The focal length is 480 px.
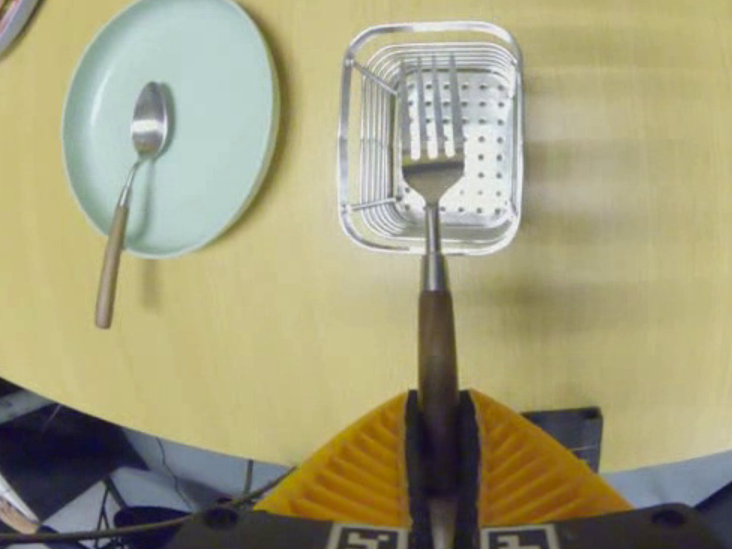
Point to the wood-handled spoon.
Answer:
(150, 119)

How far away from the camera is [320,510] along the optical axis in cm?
9.0

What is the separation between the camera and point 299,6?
27.3cm

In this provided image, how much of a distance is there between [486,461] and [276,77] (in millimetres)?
260

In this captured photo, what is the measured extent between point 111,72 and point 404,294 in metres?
0.297

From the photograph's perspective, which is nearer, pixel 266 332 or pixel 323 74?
pixel 323 74

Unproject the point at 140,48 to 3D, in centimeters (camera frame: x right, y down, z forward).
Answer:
(-18.4, -18.2, 30.3)

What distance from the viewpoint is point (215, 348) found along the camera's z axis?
13.41 inches

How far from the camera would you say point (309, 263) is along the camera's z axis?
0.303 metres

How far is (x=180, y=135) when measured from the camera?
1.023 feet

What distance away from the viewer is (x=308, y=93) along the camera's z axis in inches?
11.12

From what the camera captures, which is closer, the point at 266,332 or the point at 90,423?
the point at 266,332

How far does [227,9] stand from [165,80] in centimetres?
7.8

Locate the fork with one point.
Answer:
(434, 221)

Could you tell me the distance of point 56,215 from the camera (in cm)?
37.3

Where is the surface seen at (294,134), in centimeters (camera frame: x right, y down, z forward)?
(-4.7, -9.8, 29.0)

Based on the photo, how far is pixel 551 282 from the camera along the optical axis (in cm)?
26.0

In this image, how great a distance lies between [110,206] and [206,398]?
7.14 inches

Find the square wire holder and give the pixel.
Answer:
(368, 131)

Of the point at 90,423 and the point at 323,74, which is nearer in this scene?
the point at 323,74

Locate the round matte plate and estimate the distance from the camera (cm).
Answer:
(221, 86), 29.1 cm
